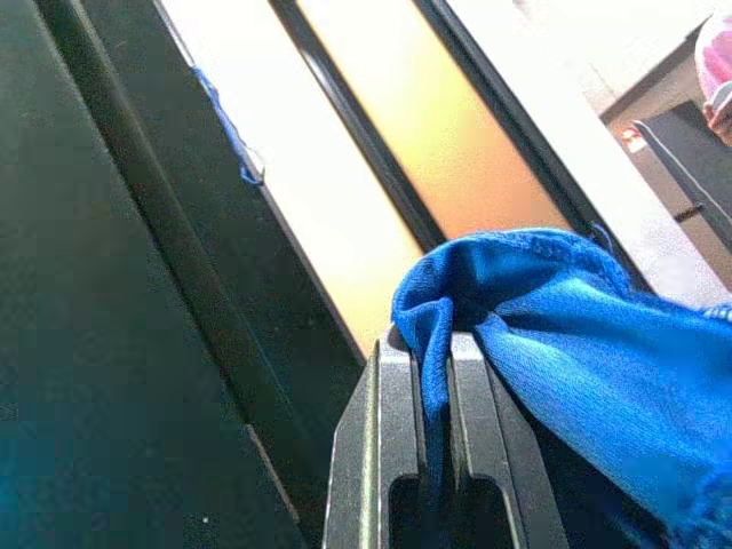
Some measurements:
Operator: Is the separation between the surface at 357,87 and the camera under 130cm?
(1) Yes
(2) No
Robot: 1
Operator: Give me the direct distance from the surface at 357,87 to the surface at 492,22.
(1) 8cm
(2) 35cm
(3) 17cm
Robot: 2
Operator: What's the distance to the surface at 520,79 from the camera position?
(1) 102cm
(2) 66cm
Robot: 1
